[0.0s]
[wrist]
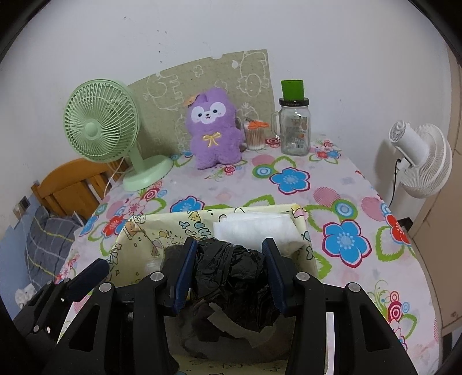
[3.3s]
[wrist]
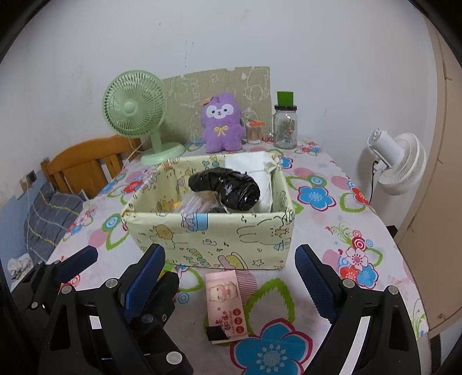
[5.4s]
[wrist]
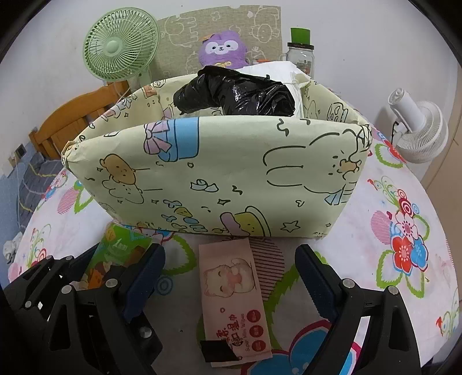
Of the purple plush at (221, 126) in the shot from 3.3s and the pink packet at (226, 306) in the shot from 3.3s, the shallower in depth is the pink packet.
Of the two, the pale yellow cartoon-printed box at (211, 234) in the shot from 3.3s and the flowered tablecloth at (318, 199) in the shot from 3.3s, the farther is the flowered tablecloth.
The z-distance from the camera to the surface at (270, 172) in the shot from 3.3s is 25 centimetres.
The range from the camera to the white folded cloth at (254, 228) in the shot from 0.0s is 14 centimetres.
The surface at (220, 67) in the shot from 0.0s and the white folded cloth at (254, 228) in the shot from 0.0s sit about 48 centimetres from each other.
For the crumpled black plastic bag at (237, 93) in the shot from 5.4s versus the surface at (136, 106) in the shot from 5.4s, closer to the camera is the crumpled black plastic bag at (237, 93) in the shot from 5.4s.
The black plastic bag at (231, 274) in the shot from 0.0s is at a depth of 11 centimetres.
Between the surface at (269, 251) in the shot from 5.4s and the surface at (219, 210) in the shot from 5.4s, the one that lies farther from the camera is the surface at (269, 251) in the shot from 5.4s.
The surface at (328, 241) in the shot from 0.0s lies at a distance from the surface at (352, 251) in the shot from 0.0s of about 4 centimetres.
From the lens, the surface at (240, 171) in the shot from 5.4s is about 8 centimetres away.
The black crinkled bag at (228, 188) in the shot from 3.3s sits 21 centimetres from the camera.
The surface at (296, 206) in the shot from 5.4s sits 10 centimetres from the camera.
